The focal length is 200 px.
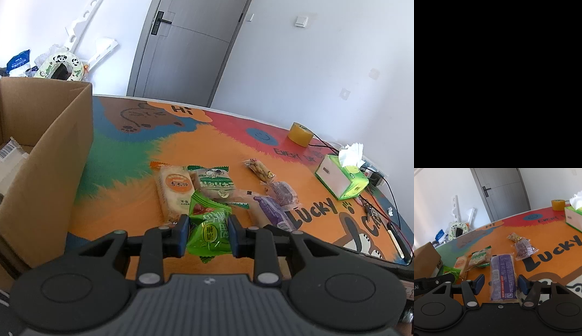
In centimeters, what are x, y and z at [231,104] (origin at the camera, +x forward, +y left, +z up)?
(169.4, -21.4, 55.1)

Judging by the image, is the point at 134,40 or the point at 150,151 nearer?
the point at 150,151

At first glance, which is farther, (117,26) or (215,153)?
(117,26)

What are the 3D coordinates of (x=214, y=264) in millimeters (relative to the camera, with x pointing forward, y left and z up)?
(178, -7, -91)

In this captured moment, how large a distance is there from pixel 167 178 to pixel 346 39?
3.723 ft

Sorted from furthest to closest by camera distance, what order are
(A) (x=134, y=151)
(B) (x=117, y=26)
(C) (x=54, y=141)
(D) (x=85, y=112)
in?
(B) (x=117, y=26), (A) (x=134, y=151), (D) (x=85, y=112), (C) (x=54, y=141)

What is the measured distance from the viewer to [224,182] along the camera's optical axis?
0.252 metres

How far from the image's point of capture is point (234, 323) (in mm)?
40

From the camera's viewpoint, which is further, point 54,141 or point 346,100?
point 346,100

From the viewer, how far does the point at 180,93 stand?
1894 millimetres

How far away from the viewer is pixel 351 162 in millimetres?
385

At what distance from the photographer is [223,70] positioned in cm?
185.0

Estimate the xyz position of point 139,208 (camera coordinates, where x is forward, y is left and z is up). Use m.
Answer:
(0.203, 0.072, -0.043)

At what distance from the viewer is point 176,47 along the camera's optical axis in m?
1.574

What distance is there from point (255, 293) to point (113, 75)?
1898mm

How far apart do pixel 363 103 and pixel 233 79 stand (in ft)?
3.999

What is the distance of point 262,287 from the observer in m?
0.056

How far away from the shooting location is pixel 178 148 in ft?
1.077

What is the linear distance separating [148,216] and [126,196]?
36mm

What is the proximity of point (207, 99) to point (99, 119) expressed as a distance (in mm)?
1823

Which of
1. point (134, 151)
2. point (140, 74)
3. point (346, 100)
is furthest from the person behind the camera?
point (140, 74)

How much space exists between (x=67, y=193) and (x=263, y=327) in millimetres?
162

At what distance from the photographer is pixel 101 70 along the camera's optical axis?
1.445m
